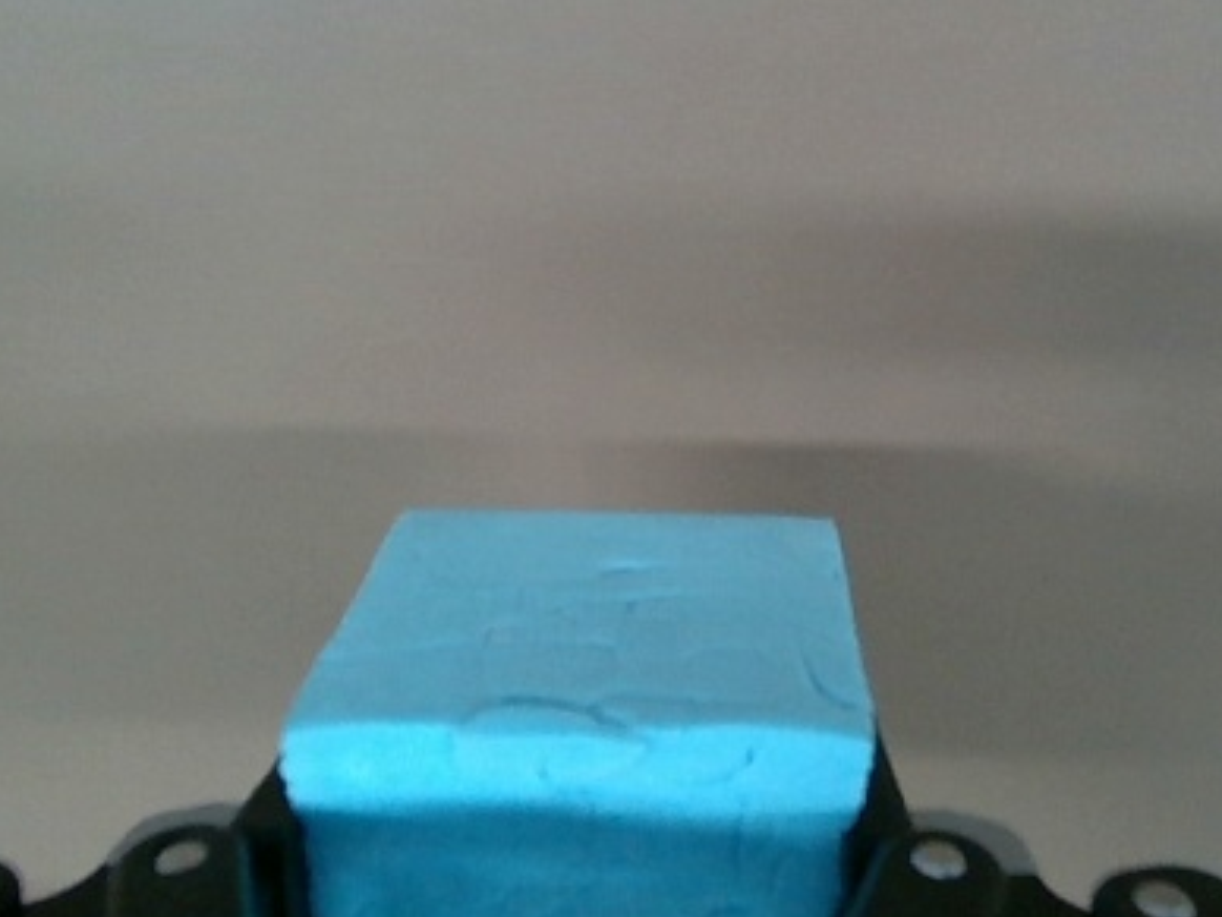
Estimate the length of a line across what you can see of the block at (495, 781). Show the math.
Real size ≈ 5.9 cm
Edges: (285, 781), (867, 781)
Size in pixels = 867 - 285 = 582 px
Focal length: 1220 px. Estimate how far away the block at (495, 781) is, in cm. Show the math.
Distance = focal length × real size / size in pixels = 1220 × 5.9 / 582 = 12.4 cm
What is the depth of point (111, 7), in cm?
24.7
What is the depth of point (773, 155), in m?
0.25
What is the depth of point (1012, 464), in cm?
26.6
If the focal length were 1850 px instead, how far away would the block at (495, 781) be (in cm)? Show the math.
Distance = focal length × real size / size in pixels = 1850 × 5.9 / 582 = 18.8 cm
